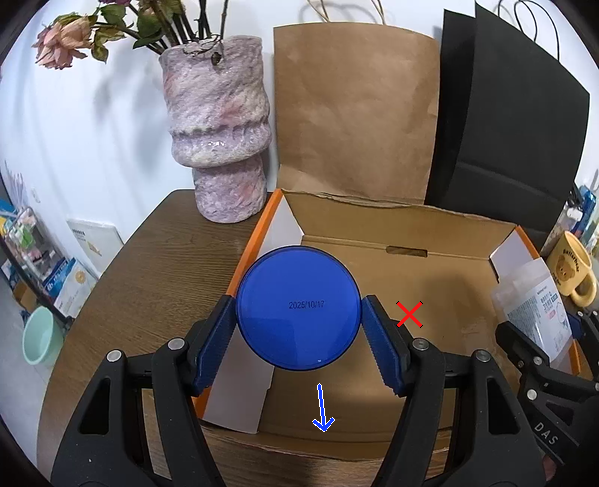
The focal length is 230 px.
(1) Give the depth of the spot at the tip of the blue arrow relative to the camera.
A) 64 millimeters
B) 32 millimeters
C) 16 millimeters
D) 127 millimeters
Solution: D) 127 millimeters
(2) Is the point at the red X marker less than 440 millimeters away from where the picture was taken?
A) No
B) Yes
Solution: B) Yes
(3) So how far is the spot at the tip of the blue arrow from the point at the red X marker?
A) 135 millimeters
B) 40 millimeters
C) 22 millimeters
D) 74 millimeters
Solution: A) 135 millimeters
